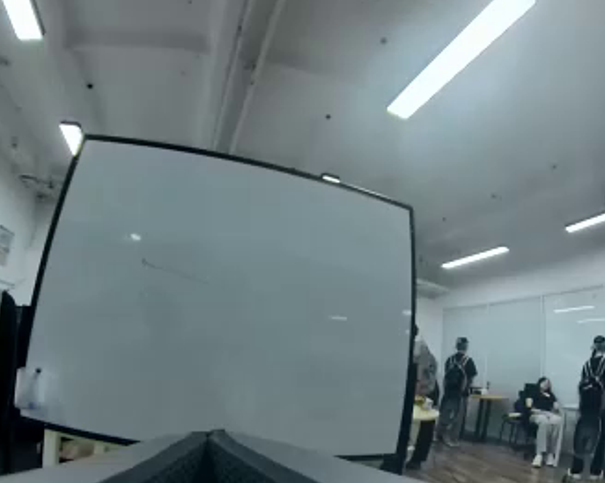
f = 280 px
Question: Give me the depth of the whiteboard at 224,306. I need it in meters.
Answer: 0.74

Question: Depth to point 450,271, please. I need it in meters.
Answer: 6.61

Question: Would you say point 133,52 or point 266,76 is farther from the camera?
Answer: point 266,76

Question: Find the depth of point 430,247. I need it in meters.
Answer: 6.61

